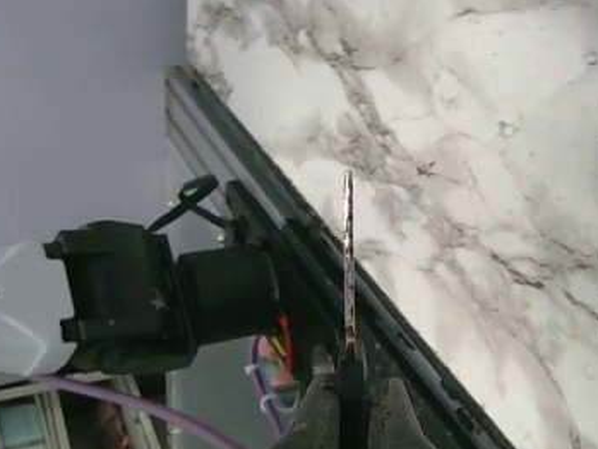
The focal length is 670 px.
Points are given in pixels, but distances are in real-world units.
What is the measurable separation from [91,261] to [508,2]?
0.266 m

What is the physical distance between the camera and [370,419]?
0.111 meters

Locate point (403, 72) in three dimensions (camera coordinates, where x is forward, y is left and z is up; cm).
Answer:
(30.5, -4.7, 6.7)

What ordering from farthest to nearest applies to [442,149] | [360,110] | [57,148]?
[57,148]
[360,110]
[442,149]

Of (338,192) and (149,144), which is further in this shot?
(149,144)

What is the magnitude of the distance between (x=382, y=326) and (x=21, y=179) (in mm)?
468

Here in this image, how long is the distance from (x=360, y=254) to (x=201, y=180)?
7.04 inches

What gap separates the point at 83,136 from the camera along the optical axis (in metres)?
0.686

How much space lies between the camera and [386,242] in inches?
13.23

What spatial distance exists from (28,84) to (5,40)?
4.0 centimetres

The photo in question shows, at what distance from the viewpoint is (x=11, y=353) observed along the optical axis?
1.197 ft

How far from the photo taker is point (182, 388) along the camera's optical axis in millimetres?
832

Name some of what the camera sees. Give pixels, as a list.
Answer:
- key (348,247)

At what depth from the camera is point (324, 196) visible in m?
0.397

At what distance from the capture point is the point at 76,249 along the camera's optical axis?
0.389 metres

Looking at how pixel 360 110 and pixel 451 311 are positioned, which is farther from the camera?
pixel 360 110

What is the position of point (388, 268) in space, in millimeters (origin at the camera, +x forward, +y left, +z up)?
(339, -46, -22)

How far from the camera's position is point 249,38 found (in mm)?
475
